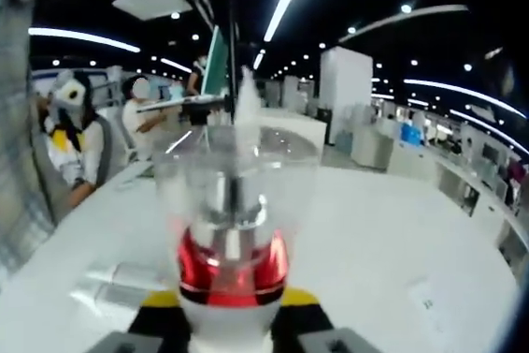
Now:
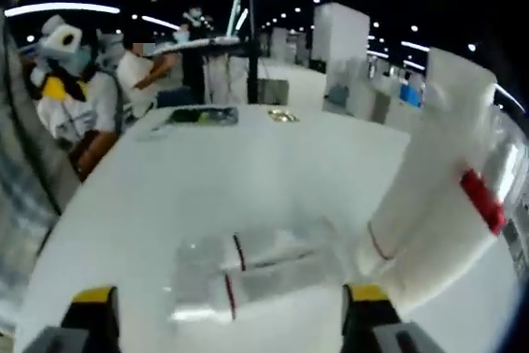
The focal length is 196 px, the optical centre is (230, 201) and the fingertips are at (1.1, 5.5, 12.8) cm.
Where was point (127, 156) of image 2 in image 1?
[100, 203]
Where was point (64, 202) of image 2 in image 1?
[58, 222]
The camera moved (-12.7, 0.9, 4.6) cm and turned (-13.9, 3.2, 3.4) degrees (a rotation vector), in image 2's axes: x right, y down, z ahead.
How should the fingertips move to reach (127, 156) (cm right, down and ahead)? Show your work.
In image 1: (100, 203)
Lens distortion: too large to triangulate
Depth by eye ≈ 27.6 cm
Right of the camera ≈ -16.4 cm
Down from the camera ≈ -7.1 cm
From the fingertips = (right, down, depth) − fingertips = (-16.4, -7.1, 27.6) − (1.1, 5.5, 12.8) = (-17.5, -12.6, 14.8) cm
Would the fingertips close on that exact spot? no
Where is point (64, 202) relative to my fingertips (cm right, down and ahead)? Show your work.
In image 1: (58, 222)
Lens distortion: too large to triangulate
Depth by eye ≈ 19.7 cm
Right of the camera ≈ -22.9 cm
Down from the camera ≈ 0.2 cm
From the fingertips = (right, down, depth) − fingertips = (-22.9, 0.2, 19.7) − (1.1, 5.5, 12.8) = (-24.0, -5.3, 6.9) cm
Would the fingertips close on that exact spot? no
